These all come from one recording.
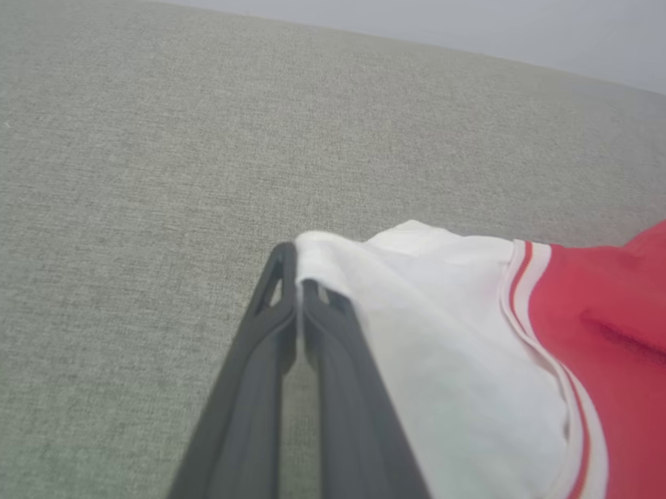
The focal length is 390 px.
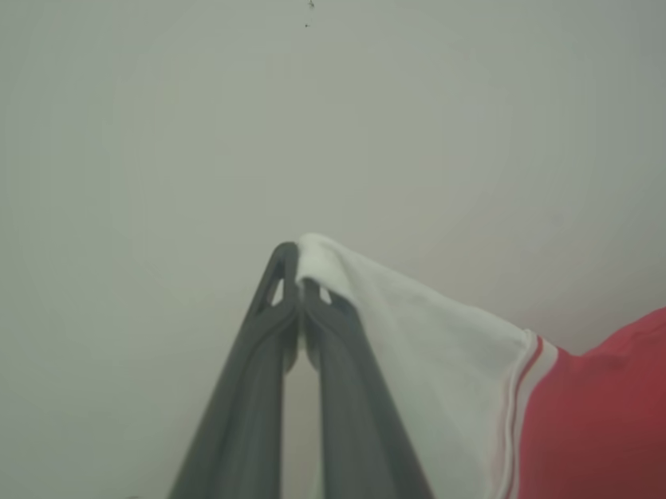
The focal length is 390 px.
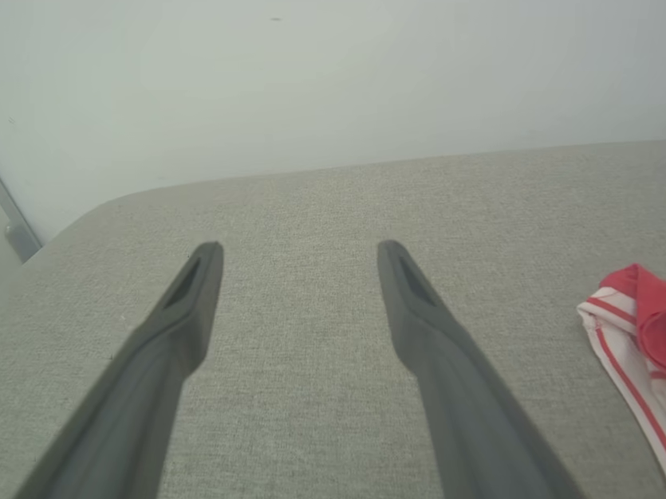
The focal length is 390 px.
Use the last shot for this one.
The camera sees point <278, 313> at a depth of 0.27 meters.
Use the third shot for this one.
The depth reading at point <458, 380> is 0.07 meters.
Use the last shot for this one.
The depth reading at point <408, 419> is 0.20 meters.
